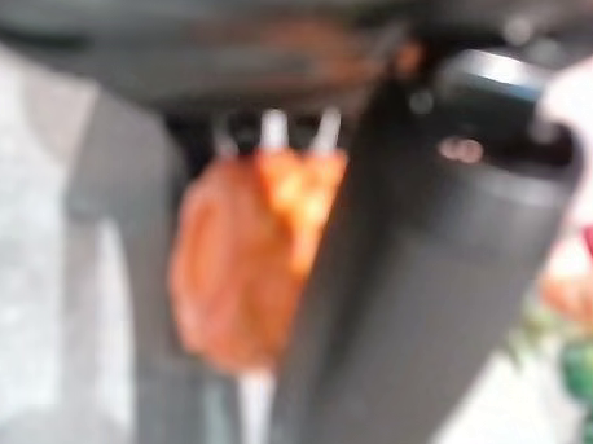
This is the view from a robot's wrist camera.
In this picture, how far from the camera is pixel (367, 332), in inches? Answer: 1.9 in or so.
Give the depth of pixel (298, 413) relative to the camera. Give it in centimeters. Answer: Roughly 6.1 cm from the viewpoint.
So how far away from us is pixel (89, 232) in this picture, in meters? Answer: About 0.139 m.
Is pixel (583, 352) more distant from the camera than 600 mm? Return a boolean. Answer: false
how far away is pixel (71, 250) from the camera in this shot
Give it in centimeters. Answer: Somewhere near 13.5 cm.
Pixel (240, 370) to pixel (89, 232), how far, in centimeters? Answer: Around 8.1 cm, point to point.
